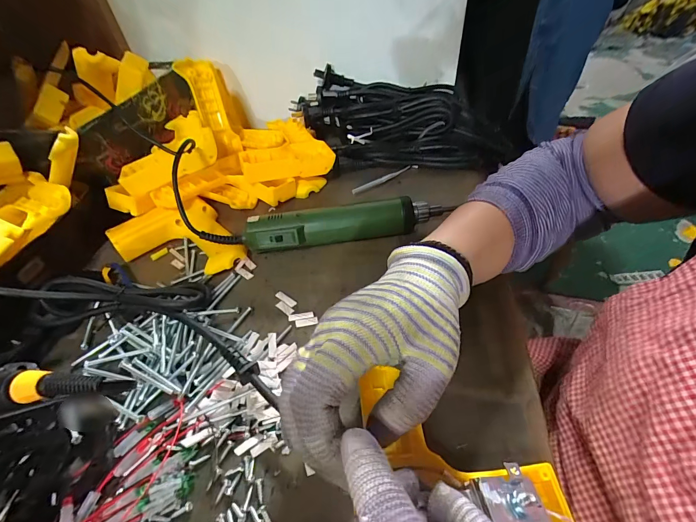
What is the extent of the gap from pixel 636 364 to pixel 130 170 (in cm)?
50.2

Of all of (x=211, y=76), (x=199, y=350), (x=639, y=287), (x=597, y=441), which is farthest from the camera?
(x=211, y=76)

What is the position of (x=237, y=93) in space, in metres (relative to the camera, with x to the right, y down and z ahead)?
(-0.176, -0.266, 0.526)

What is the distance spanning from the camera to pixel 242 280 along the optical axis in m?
0.353

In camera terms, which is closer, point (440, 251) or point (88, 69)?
point (440, 251)

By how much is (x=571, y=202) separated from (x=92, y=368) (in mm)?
444

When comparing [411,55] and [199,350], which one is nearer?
[199,350]

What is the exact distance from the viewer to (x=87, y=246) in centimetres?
42.0

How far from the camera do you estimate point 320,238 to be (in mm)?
366

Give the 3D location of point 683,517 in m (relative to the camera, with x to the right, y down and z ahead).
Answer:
(0.154, 0.118, 0.152)

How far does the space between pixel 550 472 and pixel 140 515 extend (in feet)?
0.826

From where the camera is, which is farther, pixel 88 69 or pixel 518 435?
pixel 88 69

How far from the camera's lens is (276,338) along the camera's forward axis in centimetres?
29.7

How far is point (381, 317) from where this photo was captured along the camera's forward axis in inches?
6.85

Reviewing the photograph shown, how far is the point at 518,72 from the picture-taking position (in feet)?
2.458

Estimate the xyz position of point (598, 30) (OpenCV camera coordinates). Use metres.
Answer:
(0.562, -0.518, 0.743)

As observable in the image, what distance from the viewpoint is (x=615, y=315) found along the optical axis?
0.748 ft

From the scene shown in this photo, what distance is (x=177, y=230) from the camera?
0.393 m

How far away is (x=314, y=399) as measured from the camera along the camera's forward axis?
0.153 meters

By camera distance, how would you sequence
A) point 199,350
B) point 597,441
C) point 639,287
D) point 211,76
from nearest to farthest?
point 597,441 → point 639,287 → point 199,350 → point 211,76

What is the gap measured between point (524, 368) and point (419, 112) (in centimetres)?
35.8

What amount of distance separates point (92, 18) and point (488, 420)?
0.678 meters

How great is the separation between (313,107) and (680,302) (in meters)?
0.449
